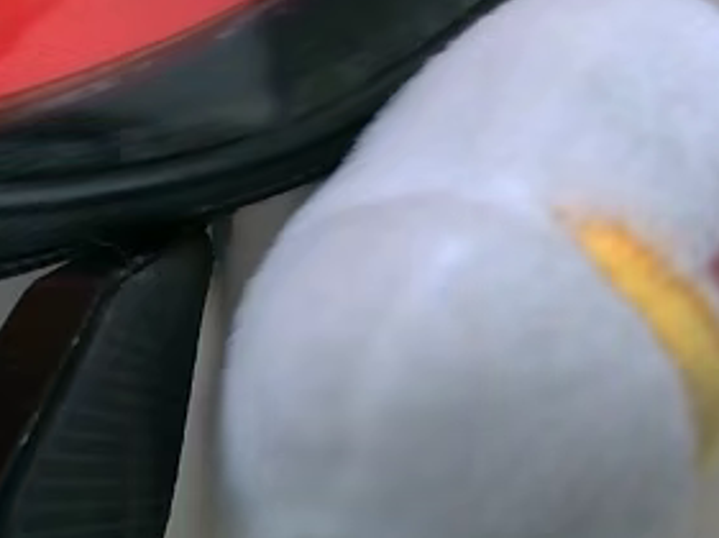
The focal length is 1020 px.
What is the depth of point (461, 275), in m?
0.075
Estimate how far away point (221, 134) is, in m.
0.098
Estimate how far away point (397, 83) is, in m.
0.105
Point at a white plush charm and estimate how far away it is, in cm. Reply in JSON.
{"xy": [500, 344], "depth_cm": 7.4}
